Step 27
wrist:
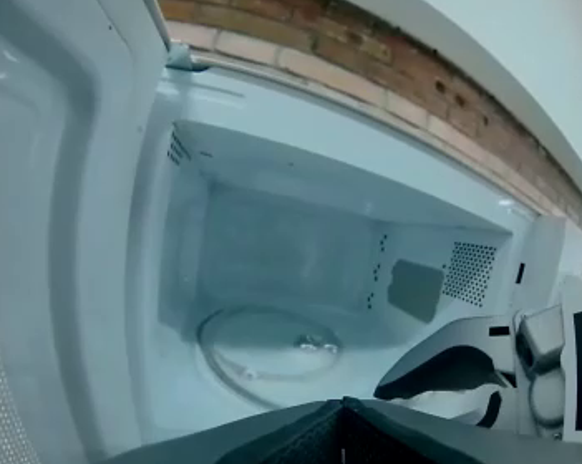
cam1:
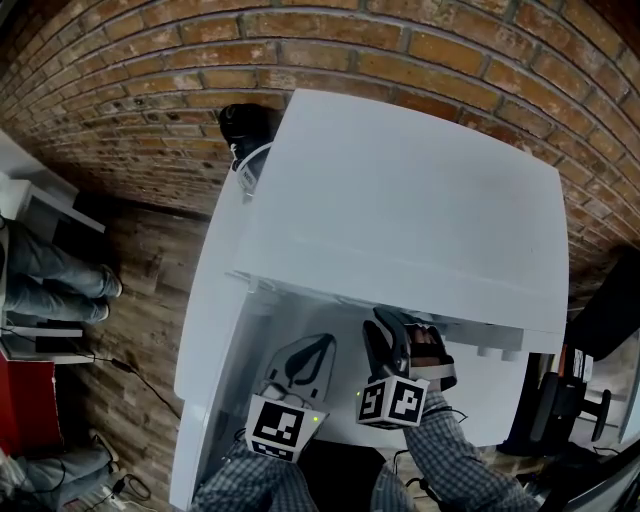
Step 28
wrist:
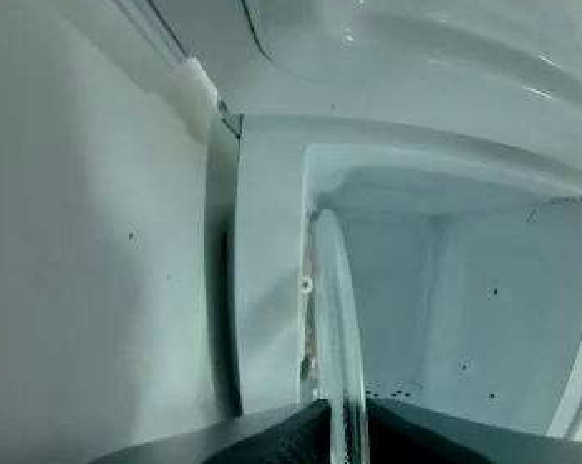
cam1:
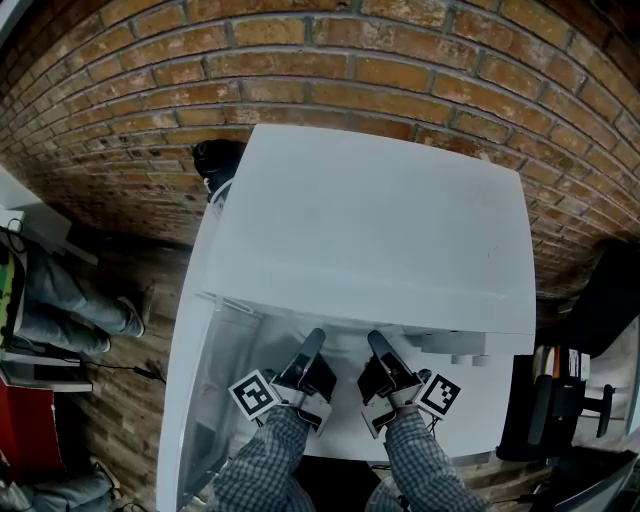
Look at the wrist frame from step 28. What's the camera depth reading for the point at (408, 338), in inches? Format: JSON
{"answer_in": 11.8}
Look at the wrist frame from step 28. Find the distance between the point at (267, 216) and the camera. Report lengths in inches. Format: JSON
{"answer_in": 4.3}
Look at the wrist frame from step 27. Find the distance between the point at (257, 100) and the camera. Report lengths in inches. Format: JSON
{"answer_in": 5.0}
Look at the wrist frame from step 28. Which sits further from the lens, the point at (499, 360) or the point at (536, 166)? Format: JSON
{"answer": "point at (499, 360)"}
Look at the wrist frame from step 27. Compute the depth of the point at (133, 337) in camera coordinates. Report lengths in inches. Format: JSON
{"answer_in": 4.6}
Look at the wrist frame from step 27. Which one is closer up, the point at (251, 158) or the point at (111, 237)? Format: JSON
{"answer": "point at (111, 237)"}
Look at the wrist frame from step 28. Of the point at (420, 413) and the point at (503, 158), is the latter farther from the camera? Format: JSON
{"answer": true}
